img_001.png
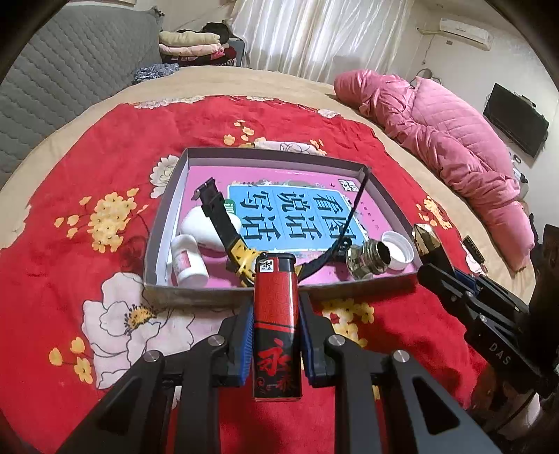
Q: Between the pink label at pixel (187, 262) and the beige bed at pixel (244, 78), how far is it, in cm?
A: 114.7 cm.
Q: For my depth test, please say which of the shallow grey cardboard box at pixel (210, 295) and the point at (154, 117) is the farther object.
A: The point at (154, 117).
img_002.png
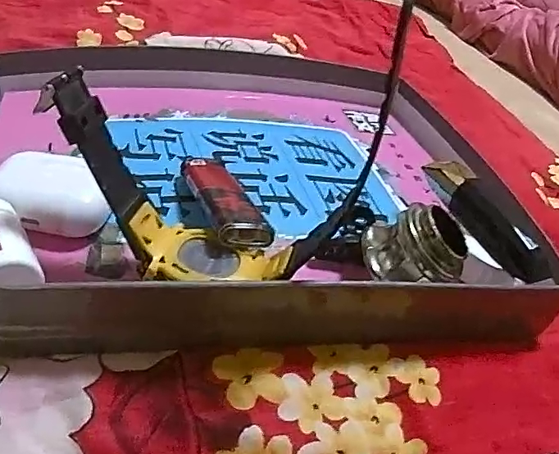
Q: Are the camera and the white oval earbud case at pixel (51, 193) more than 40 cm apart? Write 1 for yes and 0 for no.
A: 0
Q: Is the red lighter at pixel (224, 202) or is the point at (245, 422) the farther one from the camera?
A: The red lighter at pixel (224, 202).
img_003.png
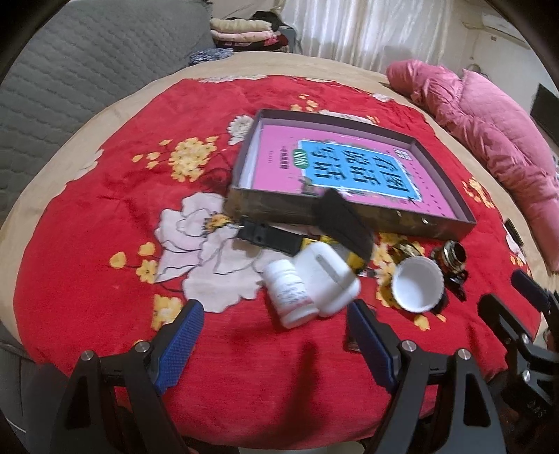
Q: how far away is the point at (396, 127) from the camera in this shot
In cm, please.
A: 41.4 cm.
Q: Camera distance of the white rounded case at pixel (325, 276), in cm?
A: 15.9 cm.
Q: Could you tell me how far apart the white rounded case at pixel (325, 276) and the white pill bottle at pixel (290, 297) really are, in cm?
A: 3.4 cm.
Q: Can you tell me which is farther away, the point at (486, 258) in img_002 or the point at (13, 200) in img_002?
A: The point at (486, 258) in img_002.
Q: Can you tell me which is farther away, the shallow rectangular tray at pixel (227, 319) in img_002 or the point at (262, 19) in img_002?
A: The point at (262, 19) in img_002.
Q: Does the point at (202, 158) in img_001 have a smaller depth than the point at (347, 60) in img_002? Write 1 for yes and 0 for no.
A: 1
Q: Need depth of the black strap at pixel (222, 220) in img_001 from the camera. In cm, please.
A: 16.3 cm.
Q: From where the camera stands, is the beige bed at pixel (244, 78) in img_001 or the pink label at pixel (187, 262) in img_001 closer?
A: The pink label.
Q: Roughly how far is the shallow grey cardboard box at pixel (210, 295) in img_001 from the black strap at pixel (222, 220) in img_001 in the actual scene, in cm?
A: 5.9 cm.
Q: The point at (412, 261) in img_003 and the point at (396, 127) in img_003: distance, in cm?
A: 43.2 cm.
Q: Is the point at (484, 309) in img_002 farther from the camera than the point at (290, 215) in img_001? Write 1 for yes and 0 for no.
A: 0
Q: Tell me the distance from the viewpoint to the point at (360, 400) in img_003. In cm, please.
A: 11.7 cm.
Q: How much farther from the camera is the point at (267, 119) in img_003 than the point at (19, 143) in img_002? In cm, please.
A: 6.9 cm.
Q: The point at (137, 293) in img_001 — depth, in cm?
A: 15.5 cm.
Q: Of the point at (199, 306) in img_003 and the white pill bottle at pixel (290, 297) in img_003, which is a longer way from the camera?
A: The white pill bottle at pixel (290, 297) in img_003.
